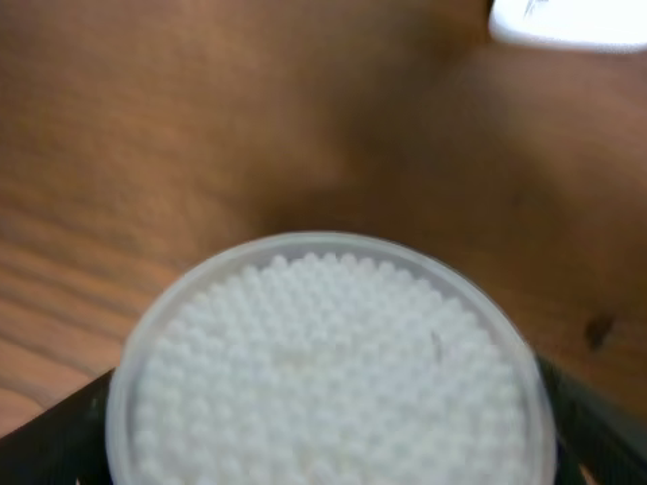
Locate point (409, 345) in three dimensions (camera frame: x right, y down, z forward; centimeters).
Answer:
(1.7, 2.0, 8.4)

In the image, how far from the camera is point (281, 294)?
8.8 centimetres

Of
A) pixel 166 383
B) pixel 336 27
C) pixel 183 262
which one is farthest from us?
pixel 336 27

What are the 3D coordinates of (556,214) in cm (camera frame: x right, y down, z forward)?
(10.0, -1.2, 18.4)

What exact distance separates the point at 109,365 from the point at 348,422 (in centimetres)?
11.9

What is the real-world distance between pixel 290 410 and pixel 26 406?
131 mm

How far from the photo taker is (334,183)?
0.180 metres

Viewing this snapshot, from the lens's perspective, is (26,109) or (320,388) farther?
(26,109)

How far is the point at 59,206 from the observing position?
0.170m

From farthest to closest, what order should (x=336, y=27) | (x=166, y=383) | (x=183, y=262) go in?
(x=336, y=27)
(x=183, y=262)
(x=166, y=383)

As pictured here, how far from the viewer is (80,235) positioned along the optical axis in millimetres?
169

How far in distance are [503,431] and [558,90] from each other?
173mm

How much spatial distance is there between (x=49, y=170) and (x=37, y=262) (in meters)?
0.036

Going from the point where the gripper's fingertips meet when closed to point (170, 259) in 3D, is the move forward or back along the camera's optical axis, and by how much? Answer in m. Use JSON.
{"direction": "forward", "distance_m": 0.075}

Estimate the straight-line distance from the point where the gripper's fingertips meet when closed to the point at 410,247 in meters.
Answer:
0.095

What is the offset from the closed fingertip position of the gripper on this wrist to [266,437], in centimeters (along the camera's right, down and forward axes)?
(-1.2, 0.0, -1.9)

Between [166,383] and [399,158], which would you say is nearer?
[166,383]

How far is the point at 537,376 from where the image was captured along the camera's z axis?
8.4cm

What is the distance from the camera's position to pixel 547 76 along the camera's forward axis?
196 mm

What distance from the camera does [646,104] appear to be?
0.197m

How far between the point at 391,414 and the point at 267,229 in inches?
4.26

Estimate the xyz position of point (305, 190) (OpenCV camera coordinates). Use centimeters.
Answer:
(-0.7, -2.1, 17.8)

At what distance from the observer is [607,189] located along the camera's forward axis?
7.41 inches

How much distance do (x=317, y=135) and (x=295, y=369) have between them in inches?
4.81

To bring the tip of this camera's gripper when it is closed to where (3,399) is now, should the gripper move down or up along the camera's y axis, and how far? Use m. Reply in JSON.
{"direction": "down", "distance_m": 0.022}

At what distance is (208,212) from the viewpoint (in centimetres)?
17.4
